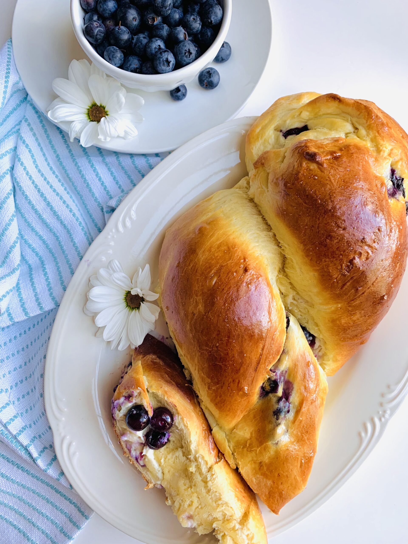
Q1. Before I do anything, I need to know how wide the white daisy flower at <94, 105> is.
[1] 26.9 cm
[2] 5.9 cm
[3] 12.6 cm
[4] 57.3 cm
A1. 2

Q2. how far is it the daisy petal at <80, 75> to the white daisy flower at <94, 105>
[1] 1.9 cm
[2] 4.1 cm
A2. 1

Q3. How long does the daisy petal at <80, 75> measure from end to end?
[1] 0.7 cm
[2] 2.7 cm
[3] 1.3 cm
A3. 2

